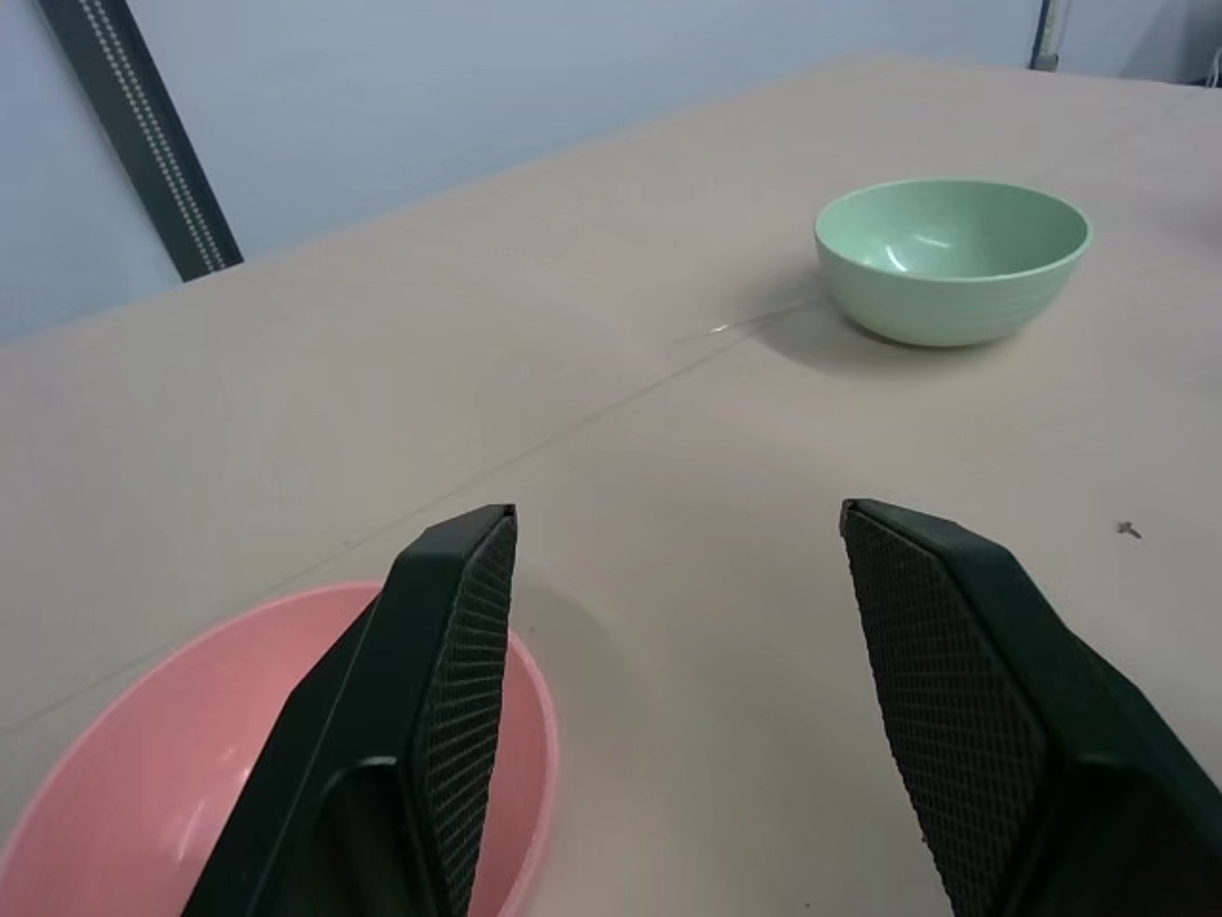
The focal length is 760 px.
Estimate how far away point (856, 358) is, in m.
0.393
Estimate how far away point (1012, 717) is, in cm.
6.2
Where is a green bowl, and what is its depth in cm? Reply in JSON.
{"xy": [951, 258], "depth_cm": 42.6}
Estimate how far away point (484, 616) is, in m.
0.081
